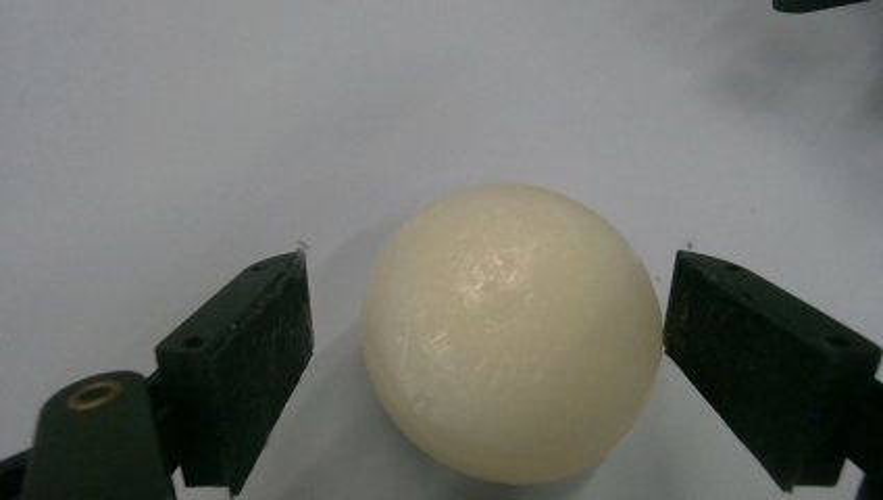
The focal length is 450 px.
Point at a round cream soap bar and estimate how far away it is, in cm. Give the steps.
Location: (513, 317)
Endpoints: (365, 334), (661, 334)
Size in pixels = 661 − 365 = 296 px
True size ≈ 6.4 cm
Depth = focal length × true size / size in pixels = 450 × 6.4 / 296 = 9.7 cm
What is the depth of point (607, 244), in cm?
10.4
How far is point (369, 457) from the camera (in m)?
0.113
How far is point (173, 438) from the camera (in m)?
0.064
